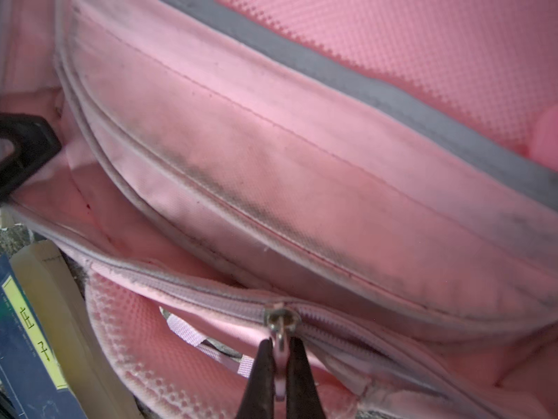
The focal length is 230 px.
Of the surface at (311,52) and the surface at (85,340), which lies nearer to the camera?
surface at (311,52)

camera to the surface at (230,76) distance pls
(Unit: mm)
76

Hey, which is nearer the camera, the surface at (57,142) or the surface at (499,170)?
surface at (499,170)

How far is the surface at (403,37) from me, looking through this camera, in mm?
62

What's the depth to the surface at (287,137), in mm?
77

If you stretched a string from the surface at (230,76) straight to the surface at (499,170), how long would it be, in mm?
81

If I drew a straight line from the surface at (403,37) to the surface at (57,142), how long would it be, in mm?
122

